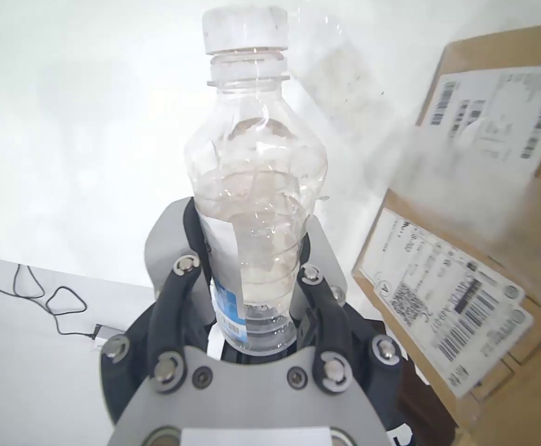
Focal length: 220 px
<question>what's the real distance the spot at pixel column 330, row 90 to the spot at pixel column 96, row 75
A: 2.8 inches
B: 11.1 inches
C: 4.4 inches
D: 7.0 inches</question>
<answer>D</answer>
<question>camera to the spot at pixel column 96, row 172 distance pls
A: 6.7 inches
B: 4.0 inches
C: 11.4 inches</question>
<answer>A</answer>
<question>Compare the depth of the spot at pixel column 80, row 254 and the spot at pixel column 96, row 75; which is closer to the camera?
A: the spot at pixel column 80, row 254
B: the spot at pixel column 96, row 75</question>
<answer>B</answer>
